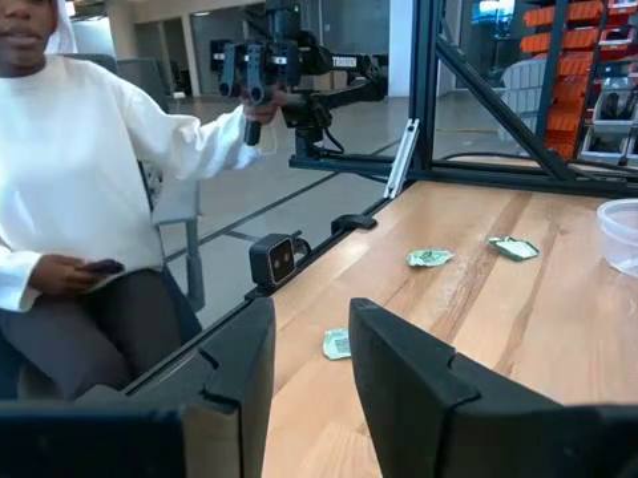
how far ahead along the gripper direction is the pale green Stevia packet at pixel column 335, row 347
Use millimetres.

Roughly 211 mm.

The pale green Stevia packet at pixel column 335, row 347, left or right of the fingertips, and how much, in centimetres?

From here, 4.5 cm to the right.

